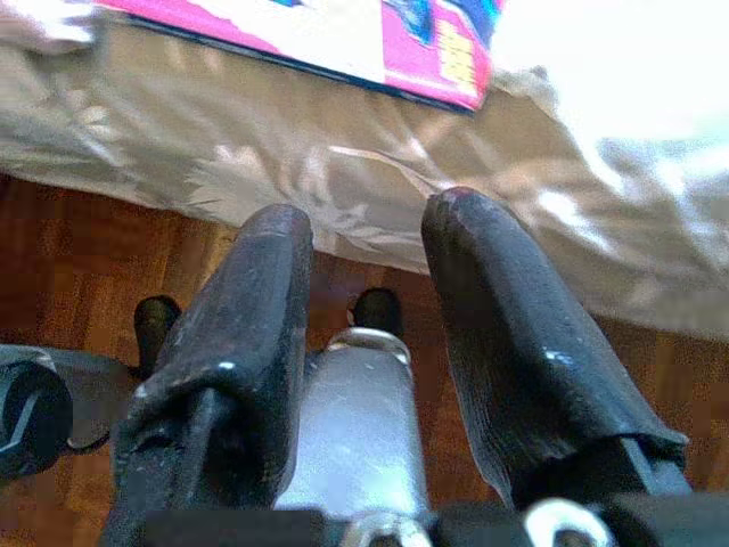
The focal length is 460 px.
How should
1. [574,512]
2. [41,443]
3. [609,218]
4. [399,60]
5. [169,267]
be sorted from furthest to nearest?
[169,267] → [41,443] → [609,218] → [399,60] → [574,512]

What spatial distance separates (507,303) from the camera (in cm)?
6.2

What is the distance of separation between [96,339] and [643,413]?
2.733 feet

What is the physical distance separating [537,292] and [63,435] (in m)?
0.441

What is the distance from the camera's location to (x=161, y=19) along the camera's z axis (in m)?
0.231

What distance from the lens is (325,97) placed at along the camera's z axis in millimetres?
245

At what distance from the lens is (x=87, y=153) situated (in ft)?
1.072

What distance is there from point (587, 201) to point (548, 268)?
0.226 m

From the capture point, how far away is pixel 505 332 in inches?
2.43

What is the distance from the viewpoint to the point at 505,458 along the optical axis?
67mm

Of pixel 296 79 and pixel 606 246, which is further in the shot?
pixel 606 246

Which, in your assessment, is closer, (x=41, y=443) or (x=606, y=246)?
(x=606, y=246)

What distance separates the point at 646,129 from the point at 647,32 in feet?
0.150

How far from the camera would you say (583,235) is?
286 millimetres

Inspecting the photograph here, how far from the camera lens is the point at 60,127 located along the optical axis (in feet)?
0.964

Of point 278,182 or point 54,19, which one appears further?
point 278,182

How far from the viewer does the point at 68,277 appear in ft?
2.387

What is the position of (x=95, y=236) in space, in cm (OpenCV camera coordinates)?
(-41.8, -5.9, 70.8)

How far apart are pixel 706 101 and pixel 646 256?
105 millimetres

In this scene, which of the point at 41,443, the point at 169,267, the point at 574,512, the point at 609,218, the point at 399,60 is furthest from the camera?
the point at 169,267

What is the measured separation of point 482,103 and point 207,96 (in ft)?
0.499

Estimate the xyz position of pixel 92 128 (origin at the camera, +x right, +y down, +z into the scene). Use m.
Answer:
(-0.172, -0.093, 0.288)

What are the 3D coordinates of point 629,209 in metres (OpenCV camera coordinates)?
(0.155, -0.038, 0.263)
